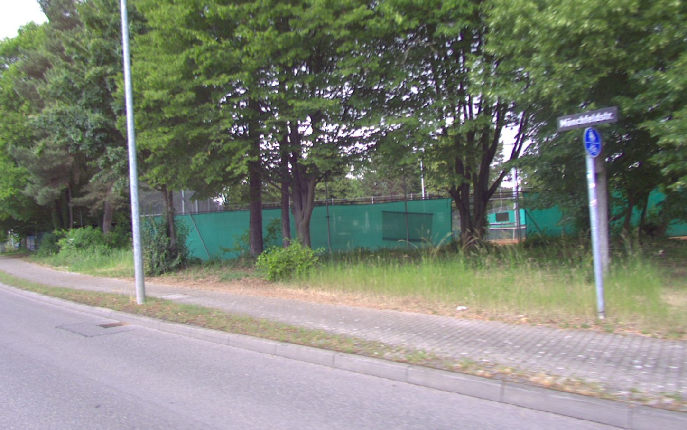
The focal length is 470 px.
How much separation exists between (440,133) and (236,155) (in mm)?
5398

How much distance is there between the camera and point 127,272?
683 inches

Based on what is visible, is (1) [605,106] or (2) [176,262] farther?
(2) [176,262]

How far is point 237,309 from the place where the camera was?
351 inches

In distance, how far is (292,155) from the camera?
13913 mm

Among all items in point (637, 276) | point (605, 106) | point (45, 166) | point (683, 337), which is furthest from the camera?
point (45, 166)

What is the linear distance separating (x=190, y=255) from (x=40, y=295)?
478 centimetres

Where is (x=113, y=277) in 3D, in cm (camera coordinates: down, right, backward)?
(220, -840, -1668)

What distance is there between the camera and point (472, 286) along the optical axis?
8970 mm

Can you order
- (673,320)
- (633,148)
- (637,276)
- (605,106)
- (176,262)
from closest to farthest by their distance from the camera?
(673,320)
(605,106)
(637,276)
(633,148)
(176,262)

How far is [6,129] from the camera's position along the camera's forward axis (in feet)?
90.8

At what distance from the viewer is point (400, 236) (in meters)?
18.4

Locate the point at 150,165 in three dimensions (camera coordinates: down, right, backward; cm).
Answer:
(-146, -585, -1405)

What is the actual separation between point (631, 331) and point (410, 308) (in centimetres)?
330

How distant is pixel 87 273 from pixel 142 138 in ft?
30.7

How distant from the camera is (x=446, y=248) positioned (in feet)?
52.9

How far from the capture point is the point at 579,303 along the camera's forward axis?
7.24 metres

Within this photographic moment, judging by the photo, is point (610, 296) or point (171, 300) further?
point (171, 300)

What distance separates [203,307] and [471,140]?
916 cm

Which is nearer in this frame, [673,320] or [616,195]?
[673,320]

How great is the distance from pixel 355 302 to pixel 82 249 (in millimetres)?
21883

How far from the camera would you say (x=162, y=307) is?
9.32 metres

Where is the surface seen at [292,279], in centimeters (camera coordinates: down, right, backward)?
(155, -127, -1168)
